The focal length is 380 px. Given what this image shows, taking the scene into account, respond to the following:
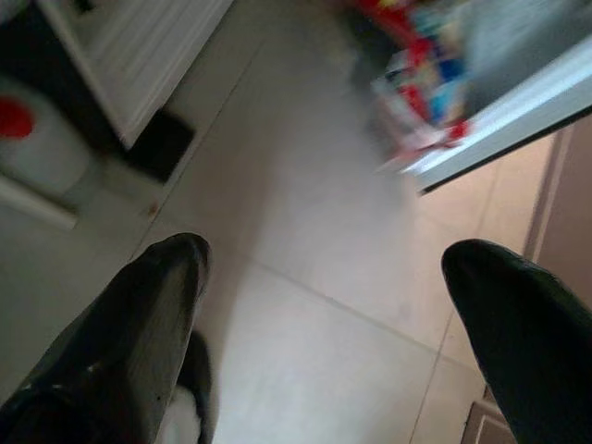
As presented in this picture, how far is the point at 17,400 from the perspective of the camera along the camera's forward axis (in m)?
0.056

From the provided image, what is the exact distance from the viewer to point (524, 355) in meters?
0.070

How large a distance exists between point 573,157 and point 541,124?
1.751 ft

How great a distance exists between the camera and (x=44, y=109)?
0.444 metres

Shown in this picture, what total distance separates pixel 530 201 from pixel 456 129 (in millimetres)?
498

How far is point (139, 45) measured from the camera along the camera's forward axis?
1.520 ft

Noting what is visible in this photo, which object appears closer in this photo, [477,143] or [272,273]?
[477,143]

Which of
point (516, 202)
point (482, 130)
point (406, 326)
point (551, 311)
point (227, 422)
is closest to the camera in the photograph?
point (551, 311)

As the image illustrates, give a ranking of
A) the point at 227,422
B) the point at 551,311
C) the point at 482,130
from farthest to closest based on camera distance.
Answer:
the point at 227,422
the point at 482,130
the point at 551,311

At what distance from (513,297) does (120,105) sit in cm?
51.6

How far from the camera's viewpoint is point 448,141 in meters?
0.491

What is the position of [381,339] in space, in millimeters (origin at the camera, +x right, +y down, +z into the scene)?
(159, 229, 702)

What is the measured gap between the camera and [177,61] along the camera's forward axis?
58.5 cm

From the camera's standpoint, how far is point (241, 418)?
62.4cm

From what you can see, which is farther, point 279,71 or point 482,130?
point 279,71

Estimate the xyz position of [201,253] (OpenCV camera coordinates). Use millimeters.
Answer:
(-24, 9, 94)

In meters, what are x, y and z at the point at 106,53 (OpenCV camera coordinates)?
(-0.205, -0.177, 0.402)

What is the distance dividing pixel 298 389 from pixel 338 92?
0.614 meters

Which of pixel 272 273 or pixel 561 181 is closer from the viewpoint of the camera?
pixel 272 273

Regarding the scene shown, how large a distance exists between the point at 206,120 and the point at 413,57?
43.1 cm

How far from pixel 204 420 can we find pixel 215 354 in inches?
4.04

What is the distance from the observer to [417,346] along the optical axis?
717 millimetres

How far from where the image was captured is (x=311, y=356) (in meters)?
0.667
